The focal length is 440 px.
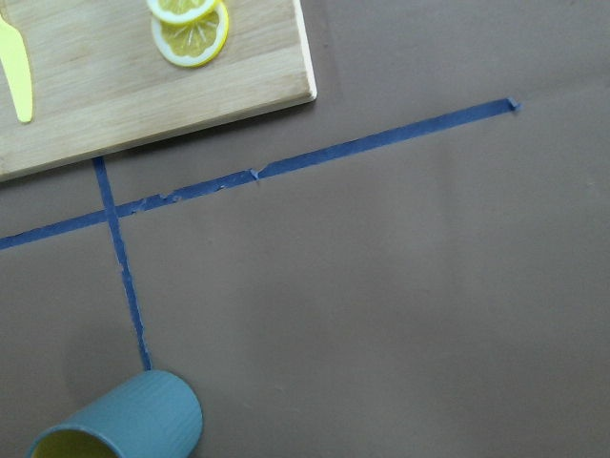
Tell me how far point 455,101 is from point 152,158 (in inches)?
9.19

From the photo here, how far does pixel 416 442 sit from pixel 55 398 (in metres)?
0.310

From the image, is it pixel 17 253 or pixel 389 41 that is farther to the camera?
pixel 17 253

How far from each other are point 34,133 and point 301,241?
0.768 ft

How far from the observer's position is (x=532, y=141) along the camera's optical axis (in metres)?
0.298

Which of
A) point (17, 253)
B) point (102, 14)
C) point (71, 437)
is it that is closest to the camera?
point (71, 437)

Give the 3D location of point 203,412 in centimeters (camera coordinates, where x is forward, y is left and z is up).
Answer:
(36.1, 8.4, -15.2)

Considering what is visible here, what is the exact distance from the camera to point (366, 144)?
319 mm

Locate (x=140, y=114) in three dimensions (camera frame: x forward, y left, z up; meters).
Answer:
(0.336, 0.126, 0.086)

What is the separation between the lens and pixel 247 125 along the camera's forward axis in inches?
13.24

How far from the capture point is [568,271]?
0.981ft

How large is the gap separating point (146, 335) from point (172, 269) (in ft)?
0.202

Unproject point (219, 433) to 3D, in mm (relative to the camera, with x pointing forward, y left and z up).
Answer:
(359, 71, -168)

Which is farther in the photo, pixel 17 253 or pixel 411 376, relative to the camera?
pixel 17 253

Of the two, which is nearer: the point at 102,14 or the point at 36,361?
the point at 102,14

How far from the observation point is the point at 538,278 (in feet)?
0.994

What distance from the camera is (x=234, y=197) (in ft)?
1.123

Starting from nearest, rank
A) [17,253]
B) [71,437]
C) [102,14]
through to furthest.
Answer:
1. [71,437]
2. [102,14]
3. [17,253]

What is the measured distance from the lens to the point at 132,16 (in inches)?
13.04

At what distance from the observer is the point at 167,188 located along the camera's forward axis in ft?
1.158

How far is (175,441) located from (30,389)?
0.174 meters

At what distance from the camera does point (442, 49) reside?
305 millimetres
